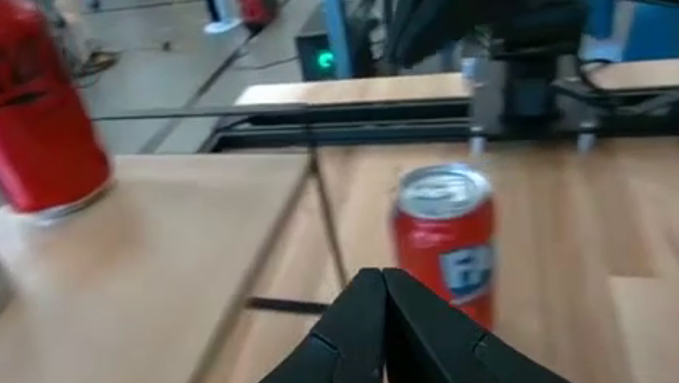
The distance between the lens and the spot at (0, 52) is 26 centimetres.
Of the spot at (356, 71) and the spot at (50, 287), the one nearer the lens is the spot at (50, 287).
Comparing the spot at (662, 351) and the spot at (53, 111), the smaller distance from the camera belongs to the spot at (53, 111).
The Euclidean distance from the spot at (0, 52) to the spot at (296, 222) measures 30 centimetres.
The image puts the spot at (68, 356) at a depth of 22 centimetres.
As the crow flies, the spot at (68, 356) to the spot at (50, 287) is 5 centimetres.
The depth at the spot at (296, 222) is 52 centimetres.
